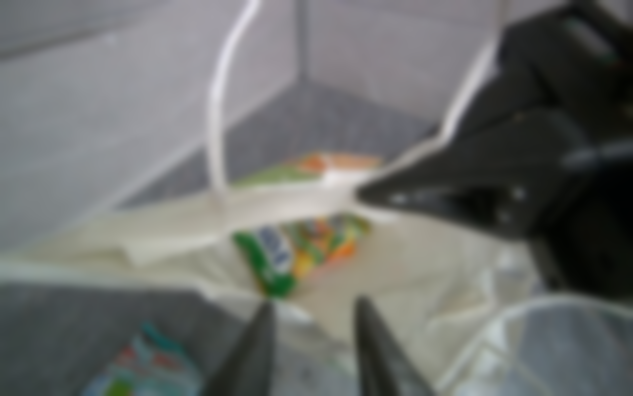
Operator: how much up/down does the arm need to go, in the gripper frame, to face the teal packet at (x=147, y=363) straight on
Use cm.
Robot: 16.9 cm down
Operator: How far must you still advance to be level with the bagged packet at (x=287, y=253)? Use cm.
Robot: 10.4 cm
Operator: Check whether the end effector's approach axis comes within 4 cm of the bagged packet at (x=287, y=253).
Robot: no
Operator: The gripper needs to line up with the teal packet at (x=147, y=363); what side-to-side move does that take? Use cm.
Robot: 17.4 cm to the left
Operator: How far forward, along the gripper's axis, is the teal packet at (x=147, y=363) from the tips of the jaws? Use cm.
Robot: 6.9 cm
